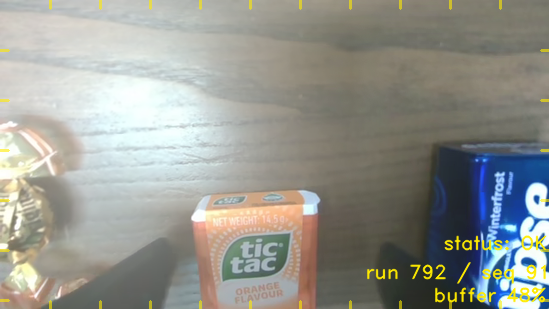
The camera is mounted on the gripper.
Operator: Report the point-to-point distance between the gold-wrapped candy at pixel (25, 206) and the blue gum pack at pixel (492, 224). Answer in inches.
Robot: 5.5
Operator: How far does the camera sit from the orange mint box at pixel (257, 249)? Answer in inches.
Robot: 3.3
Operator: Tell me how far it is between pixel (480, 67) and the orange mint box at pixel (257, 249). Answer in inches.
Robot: 4.0
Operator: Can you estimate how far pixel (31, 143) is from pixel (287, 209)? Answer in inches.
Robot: 3.1
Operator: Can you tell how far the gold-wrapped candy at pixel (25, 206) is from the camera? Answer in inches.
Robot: 3.3
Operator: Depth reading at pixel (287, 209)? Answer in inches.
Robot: 3.3
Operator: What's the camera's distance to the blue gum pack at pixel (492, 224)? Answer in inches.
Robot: 3.2
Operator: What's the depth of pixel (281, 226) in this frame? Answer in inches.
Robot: 3.3
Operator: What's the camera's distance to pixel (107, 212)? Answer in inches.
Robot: 3.8
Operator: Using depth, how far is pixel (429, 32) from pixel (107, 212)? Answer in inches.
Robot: 5.1
